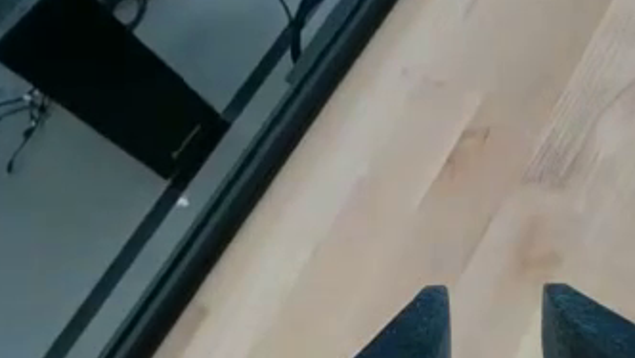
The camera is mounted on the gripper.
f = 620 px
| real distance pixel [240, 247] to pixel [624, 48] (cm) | 27.7 |
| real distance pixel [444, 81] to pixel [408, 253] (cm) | 12.7 |
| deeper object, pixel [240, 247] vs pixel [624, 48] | pixel [240, 247] |
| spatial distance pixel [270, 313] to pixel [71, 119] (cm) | 226.6 |
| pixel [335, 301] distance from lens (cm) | 36.5 |
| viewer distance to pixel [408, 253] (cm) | 35.7 |
